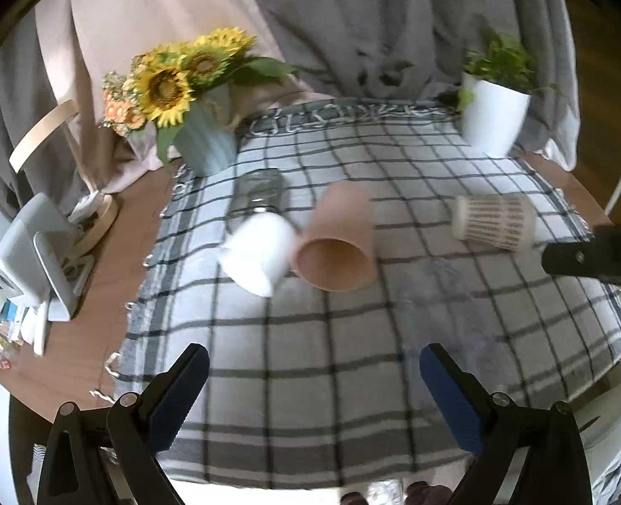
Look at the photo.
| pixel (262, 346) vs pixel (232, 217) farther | pixel (232, 217) |
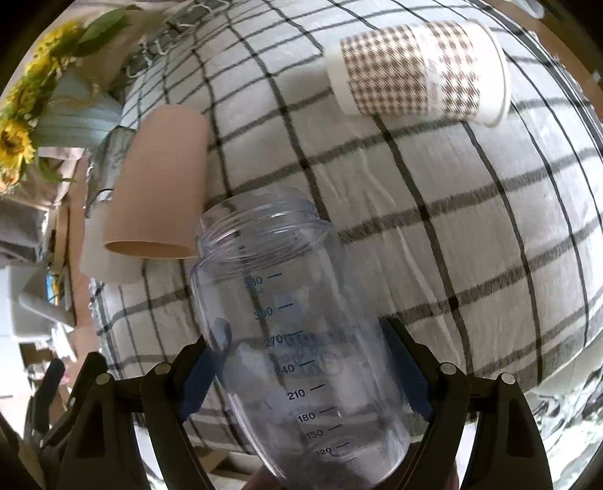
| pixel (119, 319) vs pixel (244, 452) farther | pixel (119, 319) |
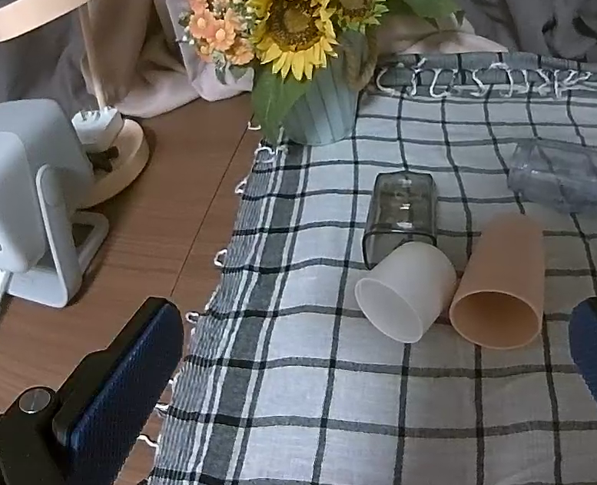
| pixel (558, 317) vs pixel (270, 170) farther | pixel (270, 170) |
